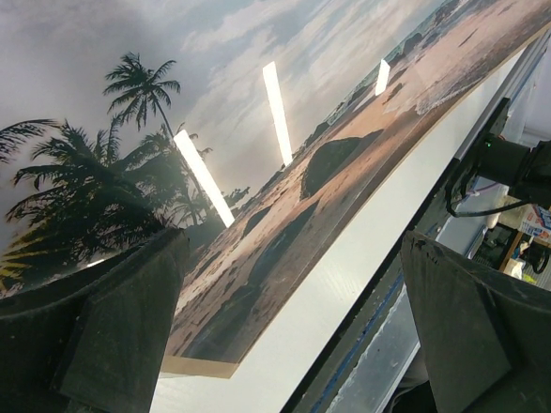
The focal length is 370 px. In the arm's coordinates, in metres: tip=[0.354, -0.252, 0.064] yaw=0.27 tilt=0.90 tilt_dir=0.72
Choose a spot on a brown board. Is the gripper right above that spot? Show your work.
Brown board: at (200, 367)
Going straight down, the gripper lands at: (224, 197)
Gap right in the picture ≈ -0.025 m
Gap up in the picture ≈ -0.112 m
Picture right, in the arm's axes = (cos(yaw), sin(yaw)) = (cos(0.27), sin(0.27)) = (0.964, 0.267)
Picture up, in the arm's axes = (-sin(yaw), cos(yaw)) = (-0.267, 0.964)
Move = gap right · picture right + gap up · picture up = -0.025 · (0.964, 0.267) + (-0.112) · (-0.267, 0.964) = (0.006, -0.115) m
Target = tip + move = (0.354, -0.252) + (0.006, -0.115) = (0.360, -0.367) m
Distance to move = √(0.006² + (-0.115)²) = 0.115 m
Lined up (within 0.02 m)? 0.115 ≥ 0.02, so no
